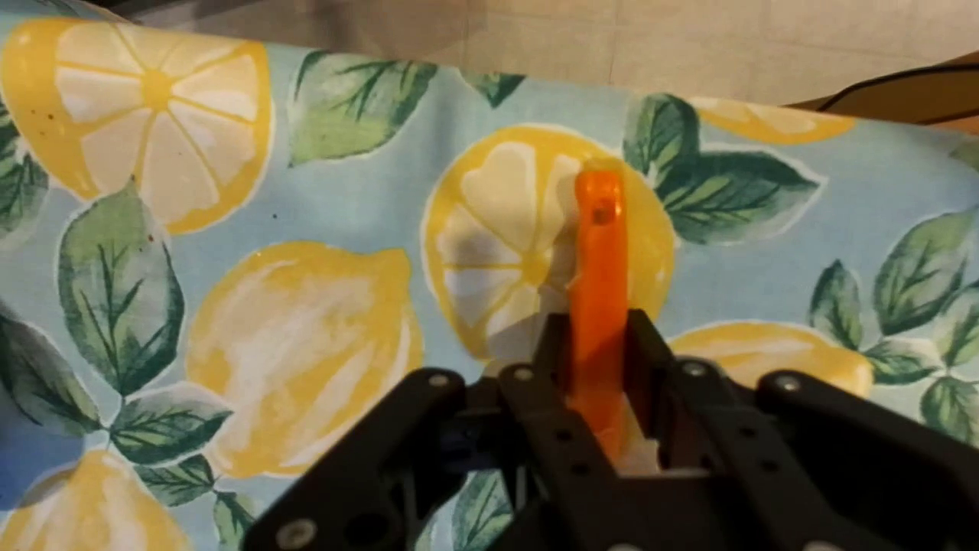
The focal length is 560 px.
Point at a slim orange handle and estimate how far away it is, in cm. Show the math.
Position in the image: (600, 285)
Edges: (570, 314), (626, 316)
Span in the image = √((626 − 570)² + (316 − 314)²) = 56 px
True span ≈ 1.5 cm
Distance = focal length × true span / span in the image = 560 × 1.5 / 56 = 15.0 cm
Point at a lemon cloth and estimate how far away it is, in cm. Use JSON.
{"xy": [291, 211], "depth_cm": 16.6}
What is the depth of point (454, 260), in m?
0.17
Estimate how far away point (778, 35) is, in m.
0.88
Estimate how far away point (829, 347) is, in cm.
17.6
